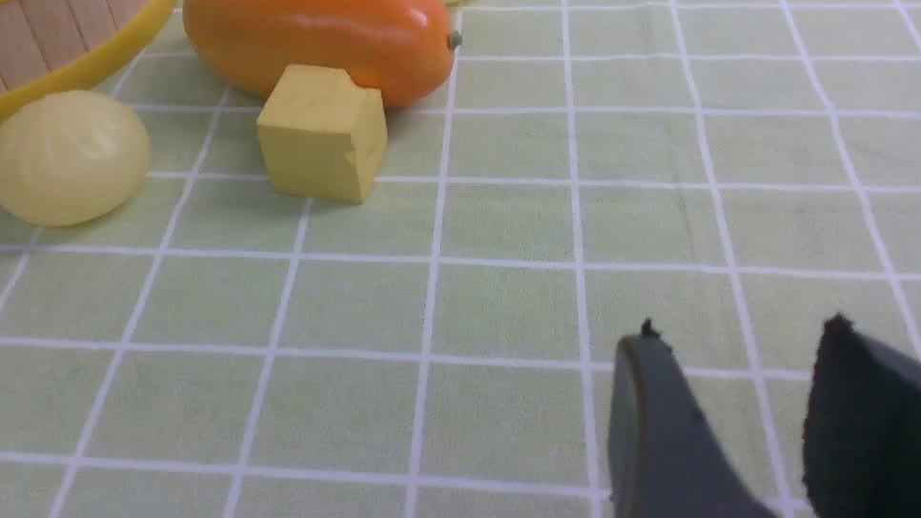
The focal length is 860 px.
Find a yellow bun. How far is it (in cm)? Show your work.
Position in the image: (70, 161)
Endpoints: (52, 94), (84, 222)
Size in the image = sqrt((84 - 52)^2 + (222 - 94)^2) = 132 px
Real size ≈ 4.6 cm
Depth = focal length * real size / size in the image = 860 * 4.6 / 132 = 30.0 cm
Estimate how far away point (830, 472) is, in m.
0.10
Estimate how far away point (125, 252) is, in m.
0.30
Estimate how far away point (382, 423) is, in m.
0.25
